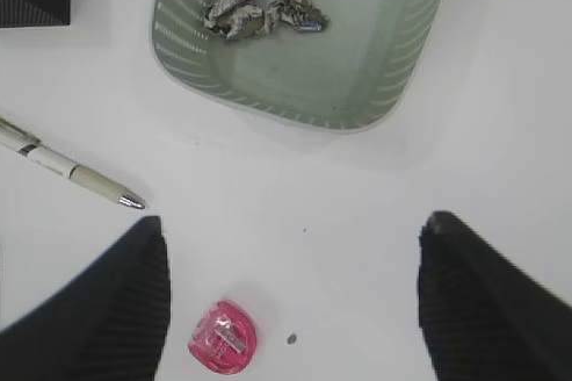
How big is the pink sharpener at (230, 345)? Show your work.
Real size ~ 4.1 cm
Edges: (203, 317), (248, 363)
Apparent size = sqrt((248 - 203)**2 + (363 - 317)**2) = 64 px
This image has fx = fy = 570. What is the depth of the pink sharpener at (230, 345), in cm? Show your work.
Depth = focal length * real size / apparent size = 570 * 4.1 / 64 = 36.5 cm
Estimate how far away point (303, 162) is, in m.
0.394
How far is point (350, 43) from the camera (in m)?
0.401
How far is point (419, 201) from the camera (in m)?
0.386
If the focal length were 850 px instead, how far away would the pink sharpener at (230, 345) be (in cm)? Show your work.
Depth = focal length * real size / apparent size = 850 * 4.1 / 64 = 54.5 cm
